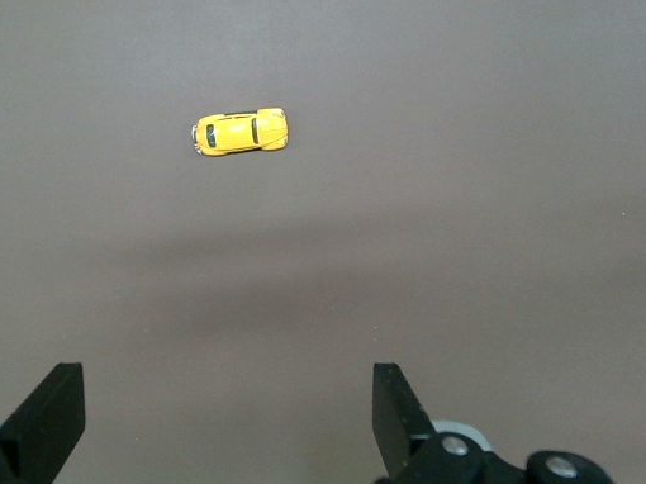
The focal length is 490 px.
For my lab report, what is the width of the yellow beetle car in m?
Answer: 0.043 meters
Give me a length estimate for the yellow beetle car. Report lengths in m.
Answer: 0.109 meters
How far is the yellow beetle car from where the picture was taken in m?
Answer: 0.556 meters
